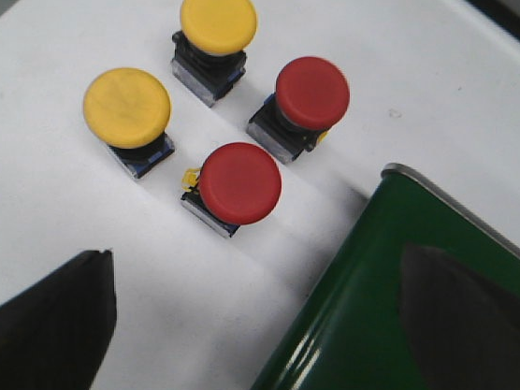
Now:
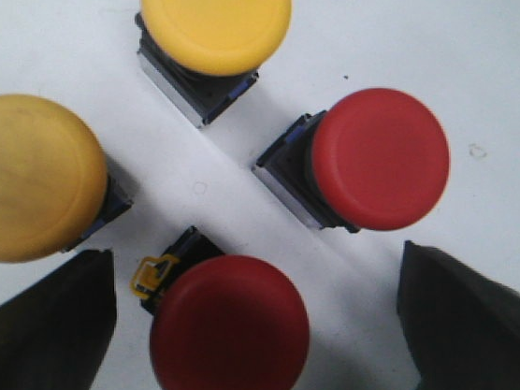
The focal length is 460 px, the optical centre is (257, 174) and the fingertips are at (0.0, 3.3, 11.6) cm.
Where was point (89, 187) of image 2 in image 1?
[164, 110]
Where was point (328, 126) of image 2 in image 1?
[282, 77]
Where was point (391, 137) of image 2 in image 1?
[315, 80]
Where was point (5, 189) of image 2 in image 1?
[123, 109]
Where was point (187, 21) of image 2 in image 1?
[204, 26]
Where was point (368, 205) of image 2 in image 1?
[307, 114]
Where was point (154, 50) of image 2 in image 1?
[184, 54]
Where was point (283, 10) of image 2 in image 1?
[253, 19]
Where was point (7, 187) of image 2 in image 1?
[125, 108]
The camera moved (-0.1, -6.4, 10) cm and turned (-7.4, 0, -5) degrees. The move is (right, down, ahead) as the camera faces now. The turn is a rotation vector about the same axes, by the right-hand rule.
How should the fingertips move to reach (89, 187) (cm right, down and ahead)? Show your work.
Match in image 1: (164, 110)
Lens distortion: small
Corrected for the turn = (164, 110) rotated by (7.4, 0, 5) degrees = (170, 40)
Parallax in y = 40 − 187 = -147 px
Pixels from centre = 40 − 174 = -134 px
Depth = (focal length × move down − pixels from centre × move ahead) ÷ parallax = (460 × (-6.4) − (-134) × 10) ÷ (-147) = (-2944 − (-1340)) ÷ (-147) = -1604 ÷ (-147) = 10.9 cm
Right of the camera = (x − centre x) × depth ÷ focal length = (89 − 257) × 10.9 ÷ 460 = -4.0 cm
Down from the camera = (y − centre y) × depth ÷ focal length = (187 − 174) × 10.9 ÷ 460 = 0.3 cm
Offset = (right, down, depth) − fingertips = (-4.0, 0.3, 10.9) − (0.0, 3.3, 11.6) = (-4.0, -3.0, -0.7) cm
Between the fingers? no
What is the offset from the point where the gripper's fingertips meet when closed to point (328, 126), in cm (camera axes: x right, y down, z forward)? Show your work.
Match in image 1: (282, 77)
Lens distortion: small
Corrected for the turn = (282, 77) rotated by (7.4, 0, 5) degrees = (294, 16)
Parallax in y = 16 − 126 = -110 px
Pixels from centre = 16 − 174 = -158 px
Depth = (focal length × move down − pixels from centre × move ahead) ÷ parallax = (460 × (-6.4) − (-158) × 10) ÷ (-110) = (-2944 − (-1580)) ÷ (-110) = -1364 ÷ (-110) = 12.4 cm
Right of the camera = (x − centre x) × depth ÷ focal length = (328 − 257) × 12.4 ÷ 460 = 1.9 cm
Down from the camera = (y − centre y) × depth ÷ focal length = (126 − 174) × 12.4 ÷ 460 = -1.3 cm
Offset = (right, down, depth) − fingertips = (1.9, -1.3, 12.4) − (0.0, 3.3, 11.6) = (1.9, -4.6, 0.8) cm
Between the fingers? no
